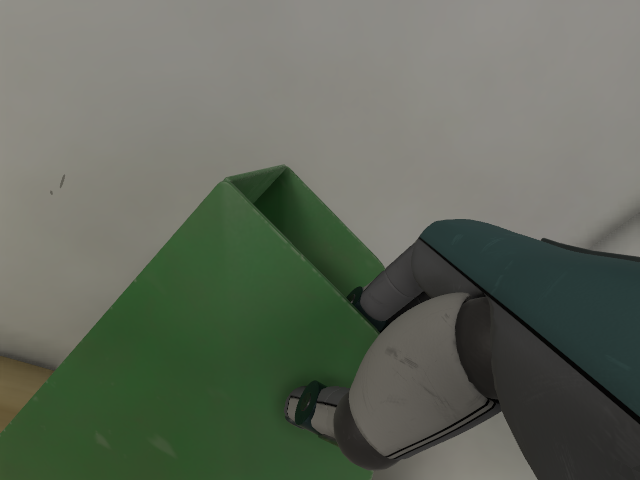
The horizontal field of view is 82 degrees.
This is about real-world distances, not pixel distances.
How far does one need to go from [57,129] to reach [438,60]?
285 mm

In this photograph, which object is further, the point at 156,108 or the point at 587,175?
the point at 587,175

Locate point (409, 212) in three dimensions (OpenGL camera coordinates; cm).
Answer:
(8.8, 2.7, -36.2)

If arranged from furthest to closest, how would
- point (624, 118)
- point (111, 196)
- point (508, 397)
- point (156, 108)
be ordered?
point (624, 118) > point (111, 196) > point (156, 108) > point (508, 397)

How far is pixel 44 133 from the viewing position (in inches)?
10.30

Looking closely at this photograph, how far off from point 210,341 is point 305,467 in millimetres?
75

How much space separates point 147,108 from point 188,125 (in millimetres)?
29

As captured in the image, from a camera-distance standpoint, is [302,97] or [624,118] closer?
[302,97]

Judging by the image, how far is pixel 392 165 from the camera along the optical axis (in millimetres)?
329

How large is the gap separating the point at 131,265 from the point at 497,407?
1.095 feet

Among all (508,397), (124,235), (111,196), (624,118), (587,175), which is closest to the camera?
(508,397)

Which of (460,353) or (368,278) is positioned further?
(368,278)

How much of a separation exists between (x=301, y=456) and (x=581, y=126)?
36.8cm

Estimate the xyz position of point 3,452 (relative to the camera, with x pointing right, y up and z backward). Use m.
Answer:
(-0.177, -0.119, -0.205)

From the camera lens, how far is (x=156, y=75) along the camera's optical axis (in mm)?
254

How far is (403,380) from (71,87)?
283mm

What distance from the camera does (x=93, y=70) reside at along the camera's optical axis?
0.245 metres

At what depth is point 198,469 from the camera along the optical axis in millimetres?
184

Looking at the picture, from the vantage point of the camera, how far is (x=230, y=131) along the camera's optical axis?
0.935 ft

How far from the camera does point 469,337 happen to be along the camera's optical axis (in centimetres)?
7.8

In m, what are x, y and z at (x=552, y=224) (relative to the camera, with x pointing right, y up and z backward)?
(0.258, 0.017, -0.408)

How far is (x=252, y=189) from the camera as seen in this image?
197 mm

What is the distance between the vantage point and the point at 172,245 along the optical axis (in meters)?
0.154
